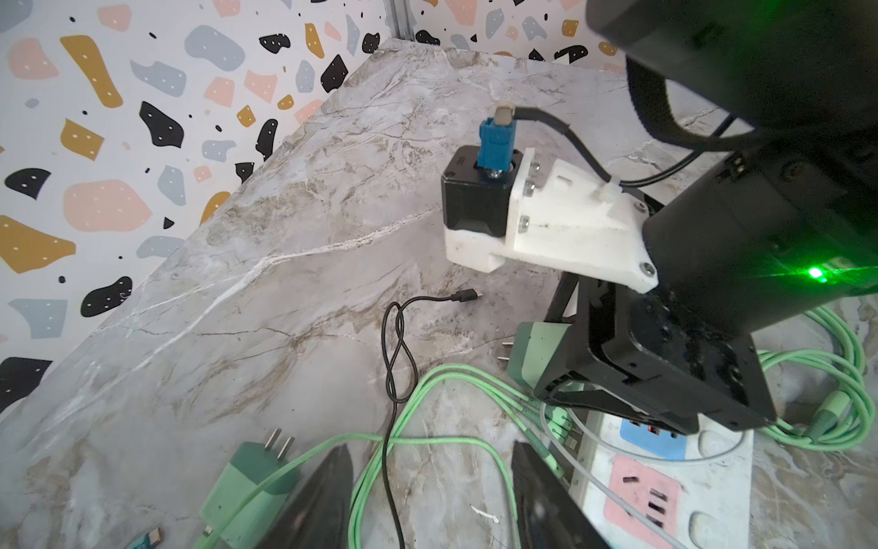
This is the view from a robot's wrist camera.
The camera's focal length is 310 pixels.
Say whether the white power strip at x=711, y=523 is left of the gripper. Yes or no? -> no
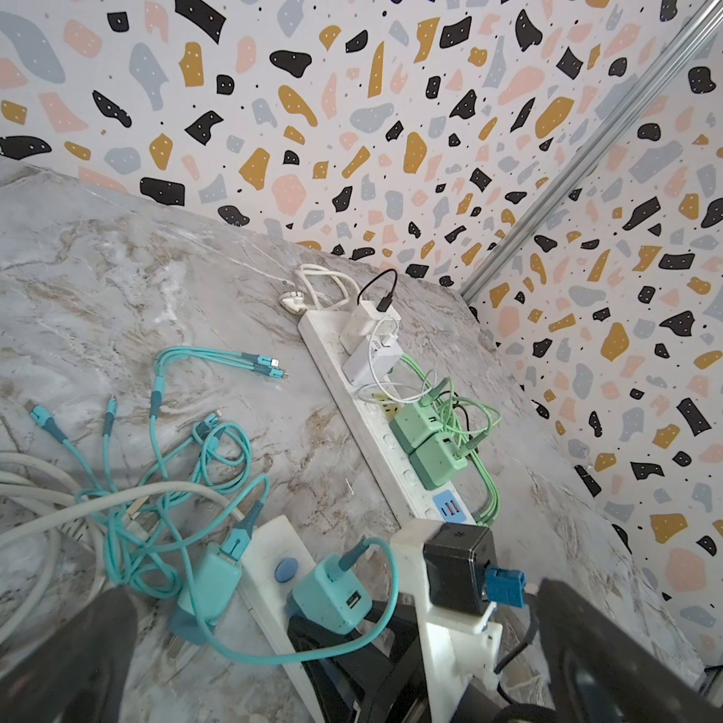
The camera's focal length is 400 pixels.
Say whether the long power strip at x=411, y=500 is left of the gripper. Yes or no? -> no
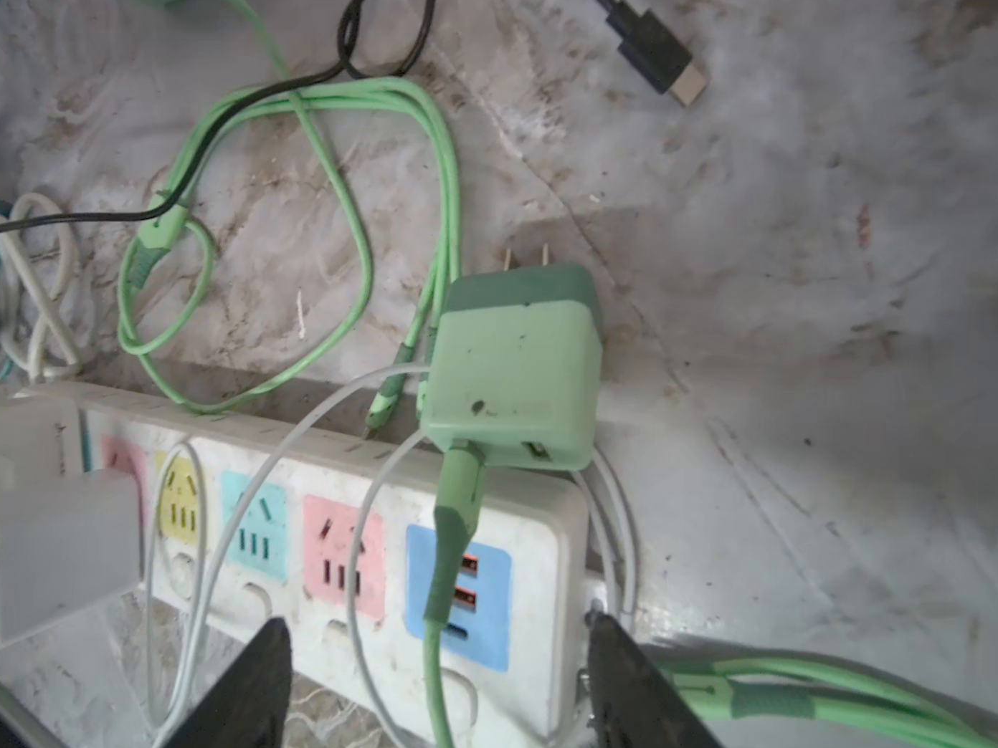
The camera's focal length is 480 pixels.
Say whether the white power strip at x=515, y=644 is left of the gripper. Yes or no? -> no
